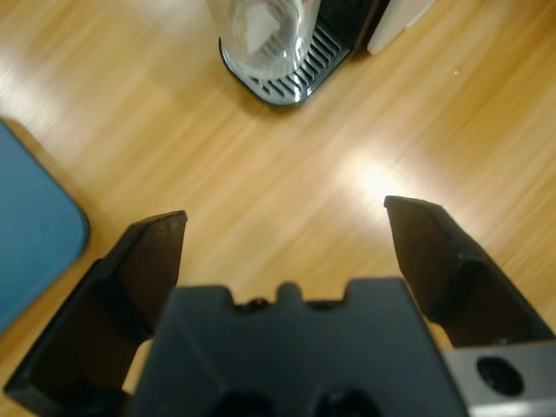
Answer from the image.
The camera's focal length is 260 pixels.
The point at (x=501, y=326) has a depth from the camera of 64 mm.
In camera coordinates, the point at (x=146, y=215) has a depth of 218 mm.
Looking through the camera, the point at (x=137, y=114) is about 216 mm away.
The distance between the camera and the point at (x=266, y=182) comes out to 220 mm.
